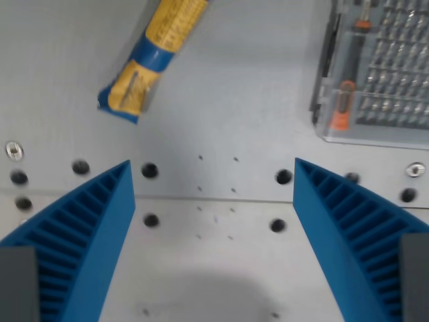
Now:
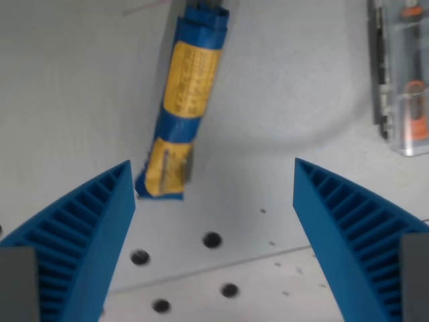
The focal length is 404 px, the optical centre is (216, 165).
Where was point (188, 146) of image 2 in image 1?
[155, 75]
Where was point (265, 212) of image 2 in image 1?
[201, 159]
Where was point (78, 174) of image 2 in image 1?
[48, 73]
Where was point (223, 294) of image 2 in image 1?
[145, 223]
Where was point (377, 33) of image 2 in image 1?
[332, 34]
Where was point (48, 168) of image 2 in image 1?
[23, 59]
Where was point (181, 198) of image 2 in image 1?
[135, 122]
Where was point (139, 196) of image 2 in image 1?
[100, 107]
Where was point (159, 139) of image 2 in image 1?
[133, 60]
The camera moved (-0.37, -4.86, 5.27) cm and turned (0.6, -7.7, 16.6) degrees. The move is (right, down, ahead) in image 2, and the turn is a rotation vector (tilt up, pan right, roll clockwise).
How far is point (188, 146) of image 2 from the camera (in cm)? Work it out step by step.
Match in image 1: (155, 75)
Lens distortion: small
With the camera's turn undone = (155, 75) rotated by (-0.6, 7.7, -16.6) degrees = (187, 94)
Disparity in y = 94 - 146 = -52 px
Pixels from centre = 94 - 165 = -71 px
Depth = (focal length · move down - pixels from centre · move ahead) / disparity = (404 · (-4.86) - (-71) · 5.27) / (-52) = (-1963.44 - (-374.17)) / (-52) = -1589.27 / (-52) = 30.6 cm
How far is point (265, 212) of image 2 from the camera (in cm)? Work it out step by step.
Match in image 1: (201, 159)
Lens distortion: small
With the camera's turn undone = (201, 159) rotated by (-0.6, 7.7, -16.6) degrees = (254, 160)
Disparity in y = 160 - 212 = -52 px
Pixels from centre = 160 - 165 = -5 px
Depth = (focal length · move down - pixels from centre · move ahead) / disparity = (404 · (-4.86) - (-5) · 5.27) / (-52) = (-1963.44 - (-26.35)) / (-52) = -1937.09 / (-52) = 37.3 cm
